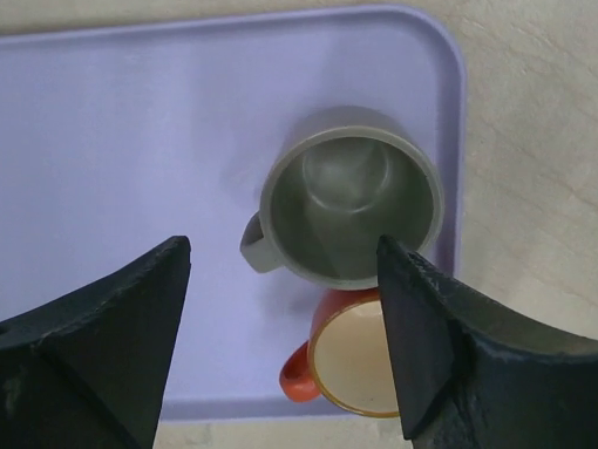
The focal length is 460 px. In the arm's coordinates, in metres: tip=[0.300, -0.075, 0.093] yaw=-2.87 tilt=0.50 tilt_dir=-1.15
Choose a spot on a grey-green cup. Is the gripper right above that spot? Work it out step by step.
Grey-green cup: at (351, 182)
Where the gripper would land: (298, 187)
Error right in the picture ≈ 0.023 m
Error up in the picture ≈ -0.003 m
Picture right, in the arm's axes = (cos(yaw), sin(yaw)) = (cos(-2.87), sin(-2.87)) = (-0.963, -0.268)
Picture up, in the arm's axes = (-sin(yaw), cos(yaw)) = (0.268, -0.963)
Move = error right · picture right + error up · picture up = 0.023 · (-0.963, -0.268) + (-0.003) · (0.268, -0.963) = (-0.023, -0.003) m
Target = tip + move = (0.300, -0.075) + (-0.023, -0.003) = (0.277, -0.078) m
Length of the move = √((-0.023)² + (-0.003)²) = 0.023 m
Lined up (within 0.02 m)? 0.023 ≥ 0.02, so no
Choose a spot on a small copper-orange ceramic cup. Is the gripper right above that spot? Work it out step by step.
Small copper-orange ceramic cup: at (342, 364)
Where the gripper would land: (298, 187)
Error right in the picture ≈ 0.021 m
Error up in the picture ≈ -0.069 m
Picture right, in the arm's axes = (cos(yaw), sin(yaw)) = (cos(-2.87), sin(-2.87)) = (-0.963, -0.268)
Picture up, in the arm's axes = (-sin(yaw), cos(yaw)) = (0.268, -0.963)
Move = error right · picture right + error up · picture up = 0.021 · (-0.963, -0.268) + (-0.069) · (0.268, -0.963) = (-0.039, 0.061) m
Target = tip + move = (0.300, -0.075) + (-0.039, 0.061) = (0.261, -0.014) m
Length of the move = √((-0.039)² + 0.061²) = 0.072 m
Lined up (within 0.02 m)? 0.072 ≥ 0.02, so no
